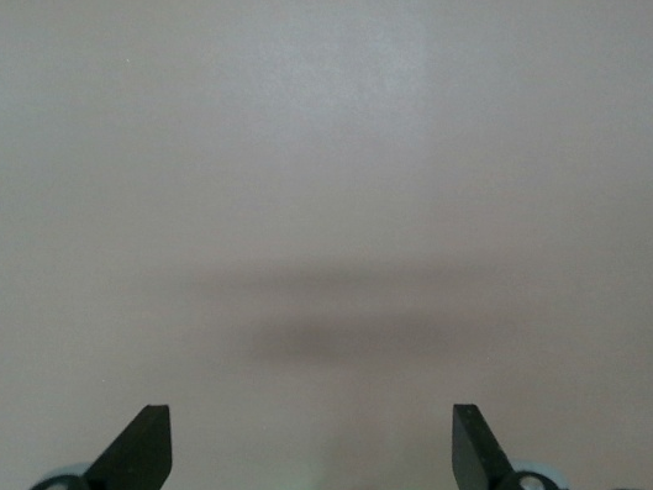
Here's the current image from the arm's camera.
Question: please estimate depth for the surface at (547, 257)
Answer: 63.6 cm

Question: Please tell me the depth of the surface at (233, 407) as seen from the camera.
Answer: 70.1 cm

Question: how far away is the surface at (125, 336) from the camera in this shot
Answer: 68.6 cm

